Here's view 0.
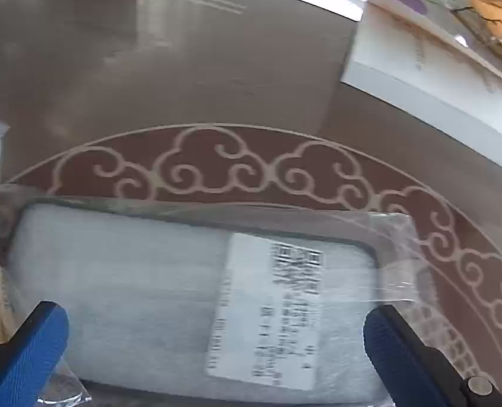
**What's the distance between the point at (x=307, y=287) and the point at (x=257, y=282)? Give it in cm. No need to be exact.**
about 2 centimetres

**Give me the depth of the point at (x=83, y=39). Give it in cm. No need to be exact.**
about 22 centimetres

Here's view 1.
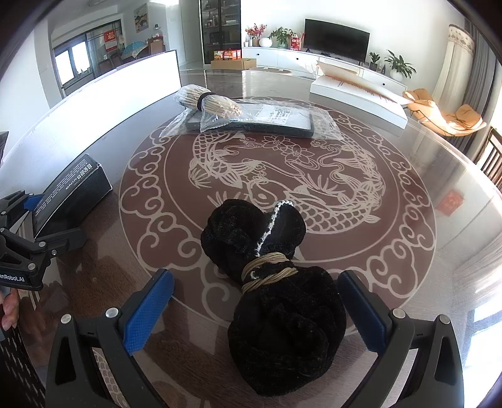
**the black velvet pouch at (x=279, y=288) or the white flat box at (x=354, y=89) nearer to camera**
the black velvet pouch

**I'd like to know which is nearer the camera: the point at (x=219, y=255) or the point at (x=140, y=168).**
the point at (x=219, y=255)

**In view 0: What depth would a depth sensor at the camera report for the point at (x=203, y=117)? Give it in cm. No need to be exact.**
about 20 centimetres

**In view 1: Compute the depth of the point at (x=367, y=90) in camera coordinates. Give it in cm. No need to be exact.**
about 31 centimetres

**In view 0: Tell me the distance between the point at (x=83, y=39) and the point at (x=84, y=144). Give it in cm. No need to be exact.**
about 10 centimetres

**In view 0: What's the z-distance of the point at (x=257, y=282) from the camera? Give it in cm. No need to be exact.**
about 14 centimetres

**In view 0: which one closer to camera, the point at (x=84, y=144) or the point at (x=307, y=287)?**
the point at (x=307, y=287)

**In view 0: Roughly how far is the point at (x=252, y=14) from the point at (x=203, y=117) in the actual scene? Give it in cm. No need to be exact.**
about 14 centimetres

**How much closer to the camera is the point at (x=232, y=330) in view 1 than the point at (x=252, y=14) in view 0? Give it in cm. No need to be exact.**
20 centimetres

